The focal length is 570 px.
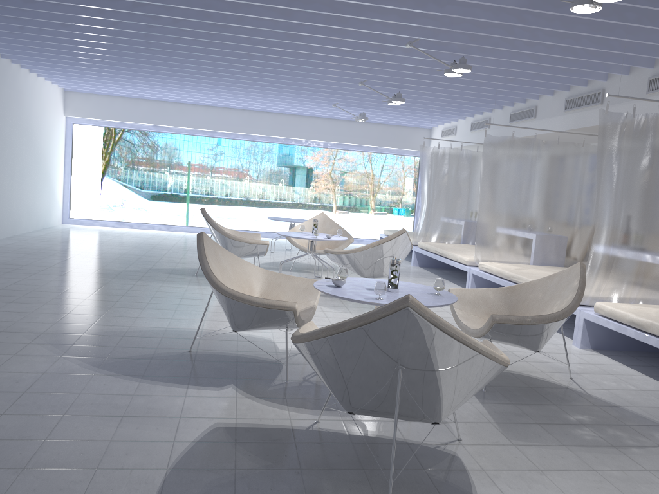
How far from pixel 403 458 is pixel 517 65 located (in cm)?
472

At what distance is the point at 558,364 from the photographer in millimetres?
3991

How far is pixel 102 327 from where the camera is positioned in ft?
13.0

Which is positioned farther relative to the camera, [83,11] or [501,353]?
[83,11]

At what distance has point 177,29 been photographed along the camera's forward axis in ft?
18.5

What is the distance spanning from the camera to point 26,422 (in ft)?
7.91

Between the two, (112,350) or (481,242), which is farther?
(481,242)

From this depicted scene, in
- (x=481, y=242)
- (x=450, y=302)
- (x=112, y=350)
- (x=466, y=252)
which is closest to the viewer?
(x=450, y=302)

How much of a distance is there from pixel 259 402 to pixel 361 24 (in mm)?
3417

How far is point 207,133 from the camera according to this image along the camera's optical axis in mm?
11024

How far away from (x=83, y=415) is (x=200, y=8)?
11.3 ft

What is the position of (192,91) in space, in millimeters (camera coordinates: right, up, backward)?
(-2251, 2558, -9393)

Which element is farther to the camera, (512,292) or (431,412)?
(512,292)

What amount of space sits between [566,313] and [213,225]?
13.0 ft

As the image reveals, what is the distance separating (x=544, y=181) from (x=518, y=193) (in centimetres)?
34

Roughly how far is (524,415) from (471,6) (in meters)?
3.00

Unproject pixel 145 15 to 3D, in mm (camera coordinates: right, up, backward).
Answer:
(-1692, 2131, -5256)

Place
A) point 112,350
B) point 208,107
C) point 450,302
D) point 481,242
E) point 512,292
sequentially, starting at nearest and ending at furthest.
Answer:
1. point 450,302
2. point 112,350
3. point 512,292
4. point 481,242
5. point 208,107

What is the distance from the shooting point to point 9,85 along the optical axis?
797cm

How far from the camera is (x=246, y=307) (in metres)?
3.06

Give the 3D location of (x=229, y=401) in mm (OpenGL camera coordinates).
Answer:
(-495, -765, -2822)

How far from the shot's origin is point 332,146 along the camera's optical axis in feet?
37.5

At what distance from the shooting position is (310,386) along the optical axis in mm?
3127
